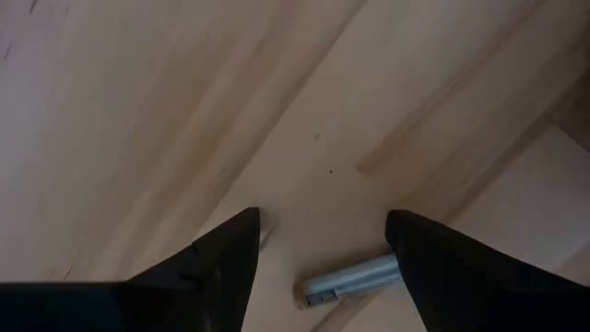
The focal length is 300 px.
Estimate the distance between the camera and the single silvery battery. Round it.
Answer: 4 inches
